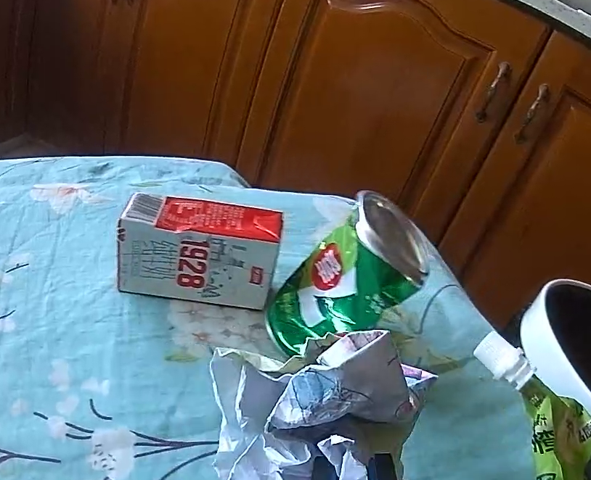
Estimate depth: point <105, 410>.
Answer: 0.176 metres
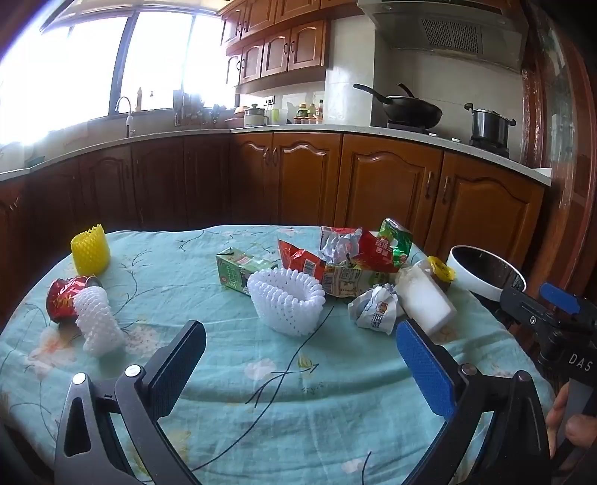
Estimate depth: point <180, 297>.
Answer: 0.325 metres
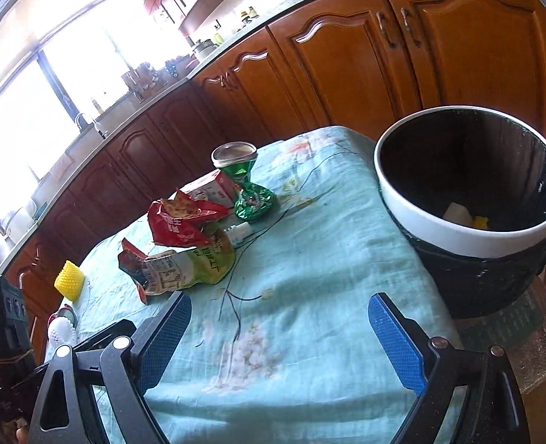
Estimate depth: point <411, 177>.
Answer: 0.230 metres
